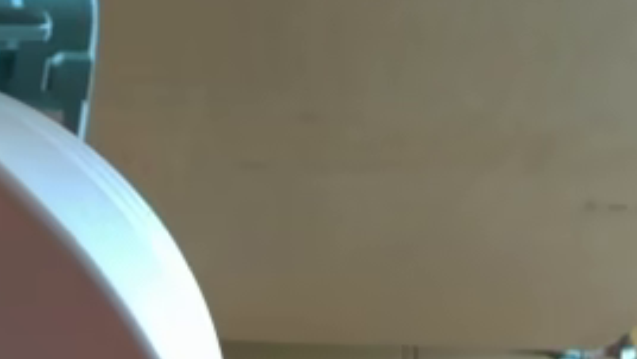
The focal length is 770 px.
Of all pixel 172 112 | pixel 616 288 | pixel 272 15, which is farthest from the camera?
pixel 616 288

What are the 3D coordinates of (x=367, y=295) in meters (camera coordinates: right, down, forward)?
(0.065, 0.164, 1.092)

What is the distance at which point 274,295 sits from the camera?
43.57 inches

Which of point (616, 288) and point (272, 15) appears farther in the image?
point (616, 288)

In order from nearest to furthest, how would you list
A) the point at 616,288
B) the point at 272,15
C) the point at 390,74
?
the point at 272,15 < the point at 390,74 < the point at 616,288

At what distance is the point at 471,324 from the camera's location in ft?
3.917

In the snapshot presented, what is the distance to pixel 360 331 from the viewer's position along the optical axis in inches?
49.63

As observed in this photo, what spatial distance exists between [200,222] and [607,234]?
17.31 inches

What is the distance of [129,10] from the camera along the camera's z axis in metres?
0.536

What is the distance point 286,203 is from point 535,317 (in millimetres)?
513

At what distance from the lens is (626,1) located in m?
0.527

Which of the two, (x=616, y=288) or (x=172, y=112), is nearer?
(x=172, y=112)

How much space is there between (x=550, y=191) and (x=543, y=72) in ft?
0.683

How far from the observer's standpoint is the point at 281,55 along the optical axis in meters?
0.585

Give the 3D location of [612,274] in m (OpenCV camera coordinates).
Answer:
(0.350, 0.116, 0.972)

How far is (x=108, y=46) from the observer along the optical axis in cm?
57.4

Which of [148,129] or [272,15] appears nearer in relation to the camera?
[272,15]

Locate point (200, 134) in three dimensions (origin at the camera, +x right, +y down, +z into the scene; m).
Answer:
(-0.108, -0.040, 0.692)

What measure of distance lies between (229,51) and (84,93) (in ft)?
0.642

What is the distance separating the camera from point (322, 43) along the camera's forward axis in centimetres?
56.9

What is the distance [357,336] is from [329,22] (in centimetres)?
81.7

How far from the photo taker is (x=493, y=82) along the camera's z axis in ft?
2.002

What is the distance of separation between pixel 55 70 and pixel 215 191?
0.401m
